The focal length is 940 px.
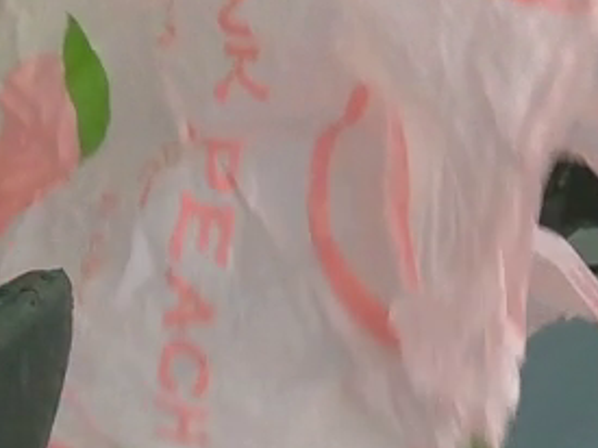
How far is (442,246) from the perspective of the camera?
206 mm

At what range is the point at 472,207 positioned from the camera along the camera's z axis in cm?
20.1

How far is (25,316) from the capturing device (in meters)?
0.132

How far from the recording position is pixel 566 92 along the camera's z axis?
0.623 ft
